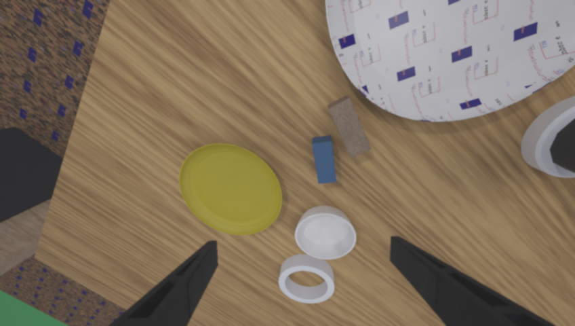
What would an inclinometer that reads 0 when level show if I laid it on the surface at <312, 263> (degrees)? 89°
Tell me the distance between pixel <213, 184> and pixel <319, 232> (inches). 7 inches
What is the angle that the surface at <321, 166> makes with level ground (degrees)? 0°
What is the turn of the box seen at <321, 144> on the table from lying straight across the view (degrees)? 78°
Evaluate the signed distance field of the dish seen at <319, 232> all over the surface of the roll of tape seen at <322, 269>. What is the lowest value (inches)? 1 inch
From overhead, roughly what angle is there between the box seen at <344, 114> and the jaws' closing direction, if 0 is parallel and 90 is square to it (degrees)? 61°
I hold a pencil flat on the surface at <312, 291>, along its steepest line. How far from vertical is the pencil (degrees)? 0°
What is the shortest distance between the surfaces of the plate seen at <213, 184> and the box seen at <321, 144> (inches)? 2 inches
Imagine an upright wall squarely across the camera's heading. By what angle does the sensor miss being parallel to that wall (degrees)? 64°
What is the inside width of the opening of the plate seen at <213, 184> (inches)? 6 inches
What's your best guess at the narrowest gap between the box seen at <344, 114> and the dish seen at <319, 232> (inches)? 4 inches
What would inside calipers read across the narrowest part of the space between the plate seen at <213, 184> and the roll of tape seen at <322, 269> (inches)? 3 inches
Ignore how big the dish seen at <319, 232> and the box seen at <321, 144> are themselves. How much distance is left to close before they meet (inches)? 2 inches
